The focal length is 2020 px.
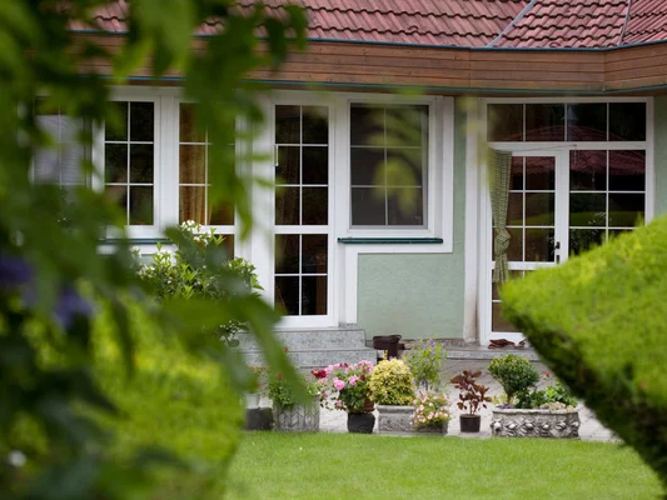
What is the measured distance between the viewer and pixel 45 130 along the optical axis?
222 cm

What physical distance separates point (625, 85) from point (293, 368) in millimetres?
19555

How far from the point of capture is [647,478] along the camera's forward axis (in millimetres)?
12758

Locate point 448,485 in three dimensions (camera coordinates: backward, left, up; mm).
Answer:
(-12324, -704, -1442)

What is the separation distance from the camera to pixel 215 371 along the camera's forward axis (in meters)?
3.54

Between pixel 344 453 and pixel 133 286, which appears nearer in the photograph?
pixel 133 286

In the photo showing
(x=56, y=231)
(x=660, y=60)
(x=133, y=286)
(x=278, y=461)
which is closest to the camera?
(x=56, y=231)

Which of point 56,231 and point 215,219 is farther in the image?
point 215,219

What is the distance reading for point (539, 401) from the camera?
615 inches

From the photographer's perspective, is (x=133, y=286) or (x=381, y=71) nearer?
(x=133, y=286)

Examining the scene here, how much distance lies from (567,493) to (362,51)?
995cm

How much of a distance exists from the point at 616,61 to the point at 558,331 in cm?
1512

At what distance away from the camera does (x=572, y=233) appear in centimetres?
2341

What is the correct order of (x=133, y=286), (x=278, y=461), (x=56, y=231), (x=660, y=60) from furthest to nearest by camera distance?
(x=660, y=60)
(x=278, y=461)
(x=133, y=286)
(x=56, y=231)

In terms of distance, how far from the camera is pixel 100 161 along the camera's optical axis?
2126 cm

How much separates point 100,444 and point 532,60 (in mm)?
20138

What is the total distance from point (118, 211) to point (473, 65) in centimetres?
1976

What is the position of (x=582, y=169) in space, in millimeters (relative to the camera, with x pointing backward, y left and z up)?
(-23191, -2866, 929)

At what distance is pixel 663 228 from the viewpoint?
7504mm

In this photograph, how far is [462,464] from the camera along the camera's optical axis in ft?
44.2

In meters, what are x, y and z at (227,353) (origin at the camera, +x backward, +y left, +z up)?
(-2.20, 0.12, -0.11)

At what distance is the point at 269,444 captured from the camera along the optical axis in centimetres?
1465

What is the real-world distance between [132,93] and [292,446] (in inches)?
331
